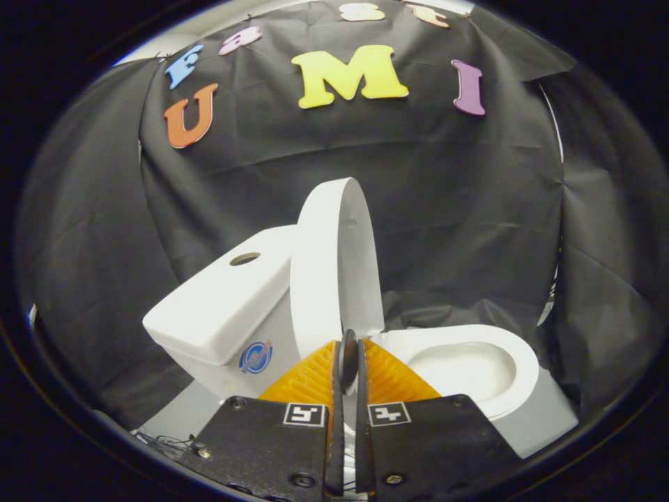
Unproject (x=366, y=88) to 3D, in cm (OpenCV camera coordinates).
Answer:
(10.1, -68.3, 60.2)

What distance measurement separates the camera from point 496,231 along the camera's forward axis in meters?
0.82

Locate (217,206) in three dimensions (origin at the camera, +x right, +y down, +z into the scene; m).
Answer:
(-0.550, -0.239, 0.923)

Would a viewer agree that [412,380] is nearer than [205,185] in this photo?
Yes

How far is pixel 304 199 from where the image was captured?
0.89 m

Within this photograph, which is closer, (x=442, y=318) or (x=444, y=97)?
(x=444, y=97)

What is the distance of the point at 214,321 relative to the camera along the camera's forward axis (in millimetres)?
161

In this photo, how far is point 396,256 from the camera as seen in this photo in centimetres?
98.9

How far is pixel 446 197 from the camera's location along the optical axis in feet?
2.68

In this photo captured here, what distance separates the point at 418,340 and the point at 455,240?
2.081 ft

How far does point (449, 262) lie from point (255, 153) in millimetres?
1034

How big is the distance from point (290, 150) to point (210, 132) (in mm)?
412

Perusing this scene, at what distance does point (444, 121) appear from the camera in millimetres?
642

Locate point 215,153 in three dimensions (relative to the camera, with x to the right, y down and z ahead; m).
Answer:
(-0.532, -0.491, 0.793)

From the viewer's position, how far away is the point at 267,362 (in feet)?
0.68

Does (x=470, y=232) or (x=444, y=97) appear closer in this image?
(x=444, y=97)

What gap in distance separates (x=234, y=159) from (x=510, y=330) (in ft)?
5.21

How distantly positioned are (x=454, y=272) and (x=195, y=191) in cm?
133.5

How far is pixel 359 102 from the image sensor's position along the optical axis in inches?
25.59

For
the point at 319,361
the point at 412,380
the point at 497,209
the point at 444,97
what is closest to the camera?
the point at 412,380

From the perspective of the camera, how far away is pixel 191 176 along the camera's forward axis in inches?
33.51

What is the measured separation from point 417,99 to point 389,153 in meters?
0.29

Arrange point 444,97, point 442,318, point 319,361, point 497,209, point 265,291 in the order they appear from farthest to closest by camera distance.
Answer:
1. point 442,318
2. point 497,209
3. point 444,97
4. point 265,291
5. point 319,361
